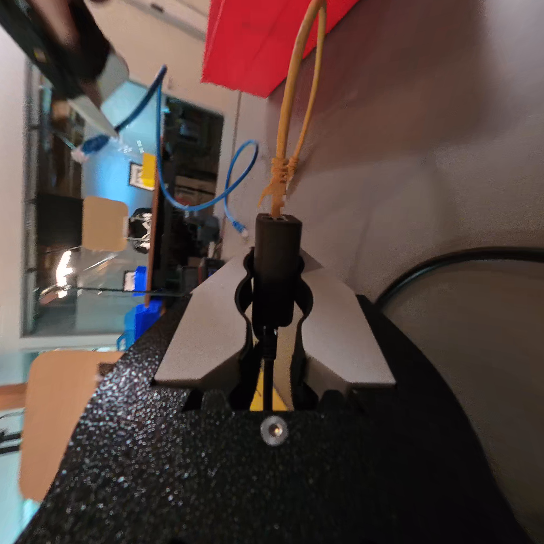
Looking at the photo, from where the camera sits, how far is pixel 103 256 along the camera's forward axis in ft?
11.28

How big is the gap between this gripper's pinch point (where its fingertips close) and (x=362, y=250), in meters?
0.07

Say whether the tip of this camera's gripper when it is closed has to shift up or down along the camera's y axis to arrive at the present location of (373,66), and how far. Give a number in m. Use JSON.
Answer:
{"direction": "up", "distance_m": 0.145}

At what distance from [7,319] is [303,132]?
4567mm

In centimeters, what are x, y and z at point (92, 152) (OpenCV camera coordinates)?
(-23.1, -15.4, 29.4)

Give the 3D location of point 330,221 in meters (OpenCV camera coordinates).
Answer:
(0.053, -0.045, 0.206)

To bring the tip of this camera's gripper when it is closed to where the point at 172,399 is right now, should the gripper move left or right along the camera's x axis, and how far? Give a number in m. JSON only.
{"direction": "left", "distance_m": 0.026}

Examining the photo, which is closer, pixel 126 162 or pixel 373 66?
pixel 373 66

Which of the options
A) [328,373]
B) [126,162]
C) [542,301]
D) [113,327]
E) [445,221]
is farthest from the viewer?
[113,327]

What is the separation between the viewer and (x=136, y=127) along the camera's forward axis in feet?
10.91

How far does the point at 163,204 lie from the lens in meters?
1.69

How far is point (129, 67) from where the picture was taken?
10.349 feet

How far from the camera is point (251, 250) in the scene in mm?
130

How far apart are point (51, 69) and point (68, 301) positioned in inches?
170.39

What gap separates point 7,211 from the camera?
2858 mm

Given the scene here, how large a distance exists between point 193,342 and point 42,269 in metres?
4.47

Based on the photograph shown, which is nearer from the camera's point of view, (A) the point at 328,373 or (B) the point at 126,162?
(A) the point at 328,373

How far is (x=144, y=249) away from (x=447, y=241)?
2.28 m

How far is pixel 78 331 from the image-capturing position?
3.45m

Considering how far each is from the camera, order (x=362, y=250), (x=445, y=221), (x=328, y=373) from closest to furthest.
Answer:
1. (x=328, y=373)
2. (x=445, y=221)
3. (x=362, y=250)

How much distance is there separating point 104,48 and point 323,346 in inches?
10.79

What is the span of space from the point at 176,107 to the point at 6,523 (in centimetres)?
672.6

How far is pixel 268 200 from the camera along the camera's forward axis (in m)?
0.34

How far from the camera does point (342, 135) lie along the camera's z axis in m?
0.20

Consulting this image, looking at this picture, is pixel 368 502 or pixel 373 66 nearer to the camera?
pixel 368 502

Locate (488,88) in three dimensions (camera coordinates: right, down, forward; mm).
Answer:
(104, -88, 110)

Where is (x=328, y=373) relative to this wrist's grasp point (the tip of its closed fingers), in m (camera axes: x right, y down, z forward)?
(0.016, 0.044, -0.086)
